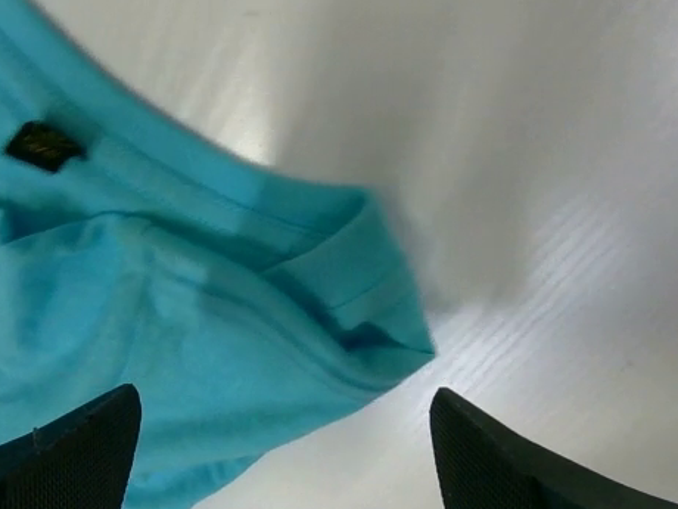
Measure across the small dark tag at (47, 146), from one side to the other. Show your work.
Actual size ≈ 1.3 cm
Edge pixels: (39, 167), (56, 124)
Size in pixels = √((56 - 39)² + (167 - 124)²) = 46 px
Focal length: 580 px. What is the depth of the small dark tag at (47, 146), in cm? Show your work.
Distance from the camera = focal length × actual size / size in pixels = 580 × 1.3 / 46 = 16.4 cm
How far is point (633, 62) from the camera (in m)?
0.125
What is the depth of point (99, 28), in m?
0.147
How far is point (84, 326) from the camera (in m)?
0.188
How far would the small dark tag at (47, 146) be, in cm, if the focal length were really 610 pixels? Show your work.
Distance from the camera = focal length × actual size / size in pixels = 610 × 1.3 / 46 = 17.2 cm
